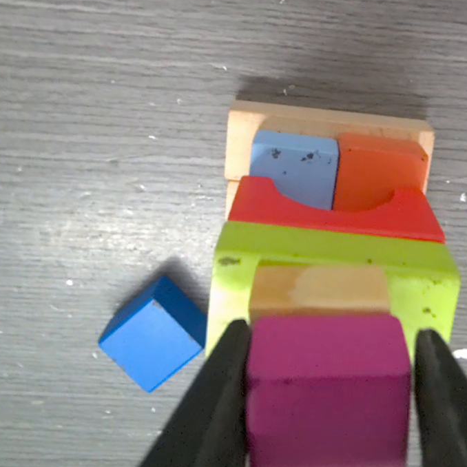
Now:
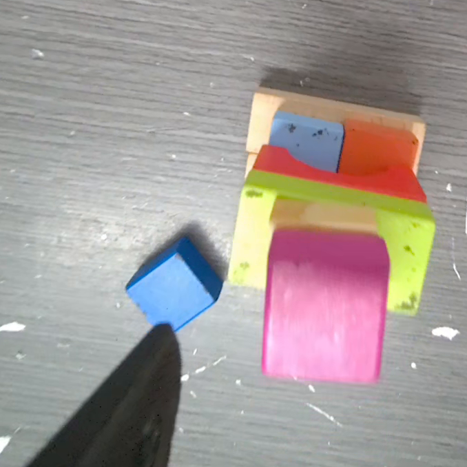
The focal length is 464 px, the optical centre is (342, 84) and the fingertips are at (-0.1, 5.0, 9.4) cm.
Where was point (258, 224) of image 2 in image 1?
[237, 299]
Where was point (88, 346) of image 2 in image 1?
[65, 401]
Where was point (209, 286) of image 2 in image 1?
[194, 332]
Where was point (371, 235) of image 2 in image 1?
[378, 313]
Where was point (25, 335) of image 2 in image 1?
out of view
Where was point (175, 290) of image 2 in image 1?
[155, 340]
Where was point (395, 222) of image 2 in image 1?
[409, 282]
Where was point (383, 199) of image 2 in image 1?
[390, 245]
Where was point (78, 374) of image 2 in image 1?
[58, 431]
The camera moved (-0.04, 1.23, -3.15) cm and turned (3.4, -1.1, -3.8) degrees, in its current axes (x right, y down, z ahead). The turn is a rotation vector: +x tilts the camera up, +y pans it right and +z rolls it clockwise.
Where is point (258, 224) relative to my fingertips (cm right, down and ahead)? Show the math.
Match in image 1: (237, 299)
Lens distortion: small
Without the rotation = (237, 299) rotated by (-3.4, 1.1, 3.8) degrees = (228, 325)
Disparity in y = 325 - 224 = 101 px
Pixels from centre = 325 - 84 = 241 px
Depth = (focal length * move down - pixels from centre * move ahead) / disparity = (464 * 1.23 - 241 * (-3.15)) / 101 = (570.72 - (-759.15)) / 101 = 1329.87 / 101 = 13.2 cm
Right of the camera ~ -2.4 cm
Down from the camera ~ 3.7 cm
Offset = (right, down, depth) - fingertips = (-2.4, 3.7, 13.2) - (-0.1, 5.0, 9.4) = (-2.3, -1.3, 3.8) cm
Between the fingers? no
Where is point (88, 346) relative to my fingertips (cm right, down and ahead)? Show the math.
Match in image 1: (65, 401)
Lens distortion: small
Without the rotation = (65, 401) rotated by (-3.4, 1.1, 3.8) degrees = (44, 419)
Disparity in y = 419 - 346 = 73 px
Pixels from centre = 419 - 84 = 335 px
Depth = (focal length * move down - pixels from centre * move ahead) / disparity = (464 * 1.23 - 335 * (-3.15)) / 73 = (570.72 - (-1055.25)) / 73 = 1625.97 / 73 = 22.3 cm
Right of the camera ~ -12.2 cm
Down from the camera ~ 11.8 cm
Offset = (right, down, depth) - fingertips = (-12.2, 11.8, 22.3) - (-0.1, 5.0, 9.4) = (-12.1, 6.8, 12.9) cm
Between the fingers? no
